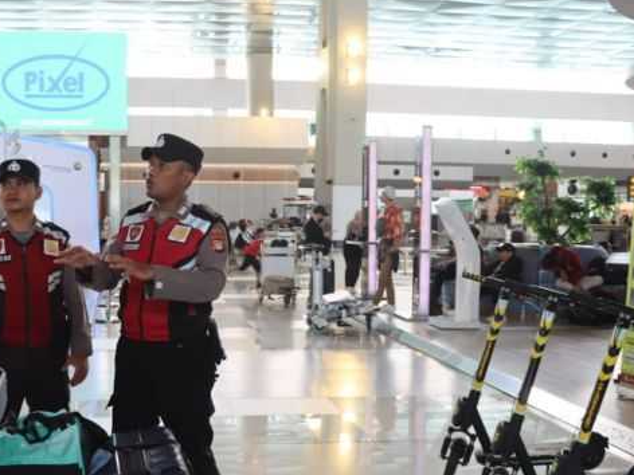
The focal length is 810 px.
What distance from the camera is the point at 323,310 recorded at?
30.7 ft

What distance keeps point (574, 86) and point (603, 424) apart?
31431 mm

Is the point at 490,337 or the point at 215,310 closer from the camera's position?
the point at 490,337

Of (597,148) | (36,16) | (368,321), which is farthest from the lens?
(597,148)

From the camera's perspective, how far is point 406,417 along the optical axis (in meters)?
5.41

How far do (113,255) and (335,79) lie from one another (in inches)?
408

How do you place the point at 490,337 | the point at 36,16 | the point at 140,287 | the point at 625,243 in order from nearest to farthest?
the point at 140,287, the point at 490,337, the point at 625,243, the point at 36,16

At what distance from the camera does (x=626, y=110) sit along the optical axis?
33450 millimetres

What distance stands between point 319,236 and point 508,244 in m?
3.35

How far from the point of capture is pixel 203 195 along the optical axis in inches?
1086

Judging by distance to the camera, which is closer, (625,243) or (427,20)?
(625,243)

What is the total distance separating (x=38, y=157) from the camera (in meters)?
6.45

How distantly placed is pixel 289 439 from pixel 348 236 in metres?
7.73

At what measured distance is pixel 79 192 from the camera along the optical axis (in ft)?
22.0

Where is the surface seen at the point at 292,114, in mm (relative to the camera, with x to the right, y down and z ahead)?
(-929, -4485, 29945)

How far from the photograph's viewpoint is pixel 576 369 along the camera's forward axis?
705cm

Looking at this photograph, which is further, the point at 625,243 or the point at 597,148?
the point at 597,148

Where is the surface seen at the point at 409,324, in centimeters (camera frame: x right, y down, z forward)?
(107, 102, 969)

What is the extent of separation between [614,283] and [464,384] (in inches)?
175

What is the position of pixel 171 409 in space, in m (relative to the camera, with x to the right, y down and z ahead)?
(-0.50, 0.60, 2.76)

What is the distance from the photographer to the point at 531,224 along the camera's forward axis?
13138 mm

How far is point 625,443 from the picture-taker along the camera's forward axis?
192 inches

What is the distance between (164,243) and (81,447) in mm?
865
